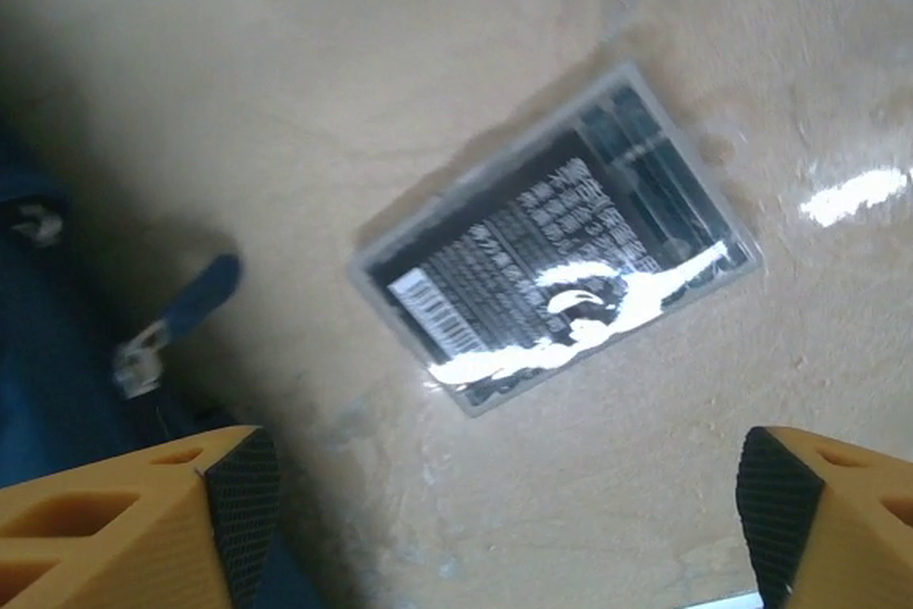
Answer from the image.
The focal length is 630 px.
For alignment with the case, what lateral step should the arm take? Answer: 0.011 m to the right
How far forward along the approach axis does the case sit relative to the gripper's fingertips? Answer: 0.069 m
